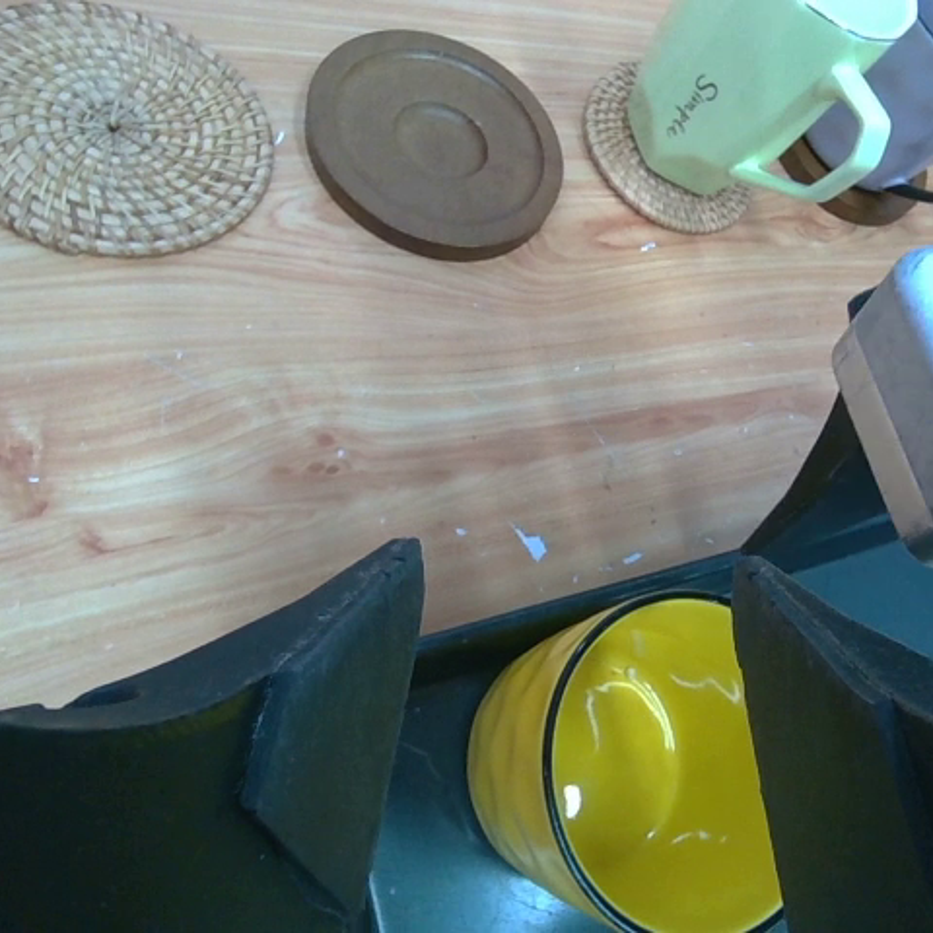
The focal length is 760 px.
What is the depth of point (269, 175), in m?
0.292
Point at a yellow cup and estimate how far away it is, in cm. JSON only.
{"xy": [613, 768], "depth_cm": 26.5}
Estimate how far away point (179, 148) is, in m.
0.278
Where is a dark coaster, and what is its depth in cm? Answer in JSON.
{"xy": [432, 144], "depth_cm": 32.2}
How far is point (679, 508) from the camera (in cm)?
32.1
